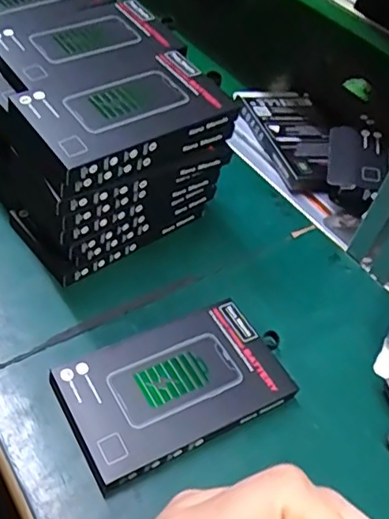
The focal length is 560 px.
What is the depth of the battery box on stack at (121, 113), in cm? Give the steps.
Edges: (23, 152), (215, 82)
Real size ≈ 13.4 cm
Size in the image = sqrt((215 - 23)^2 + (152 - 82)^2) = 204 px
Distance from the camera = focal length * real size / size in the image = 560 * 13.4 / 204 = 36.8 cm
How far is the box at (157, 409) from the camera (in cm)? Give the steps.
Edges: (73, 434), (261, 338)
Real size ≈ 13.0 cm
Size in the image = sqrt((261 - 73)^2 + (434 - 338)^2) = 211 px
Distance from the camera = focal length * real size / size in the image = 560 * 13.0 / 211 = 34.5 cm
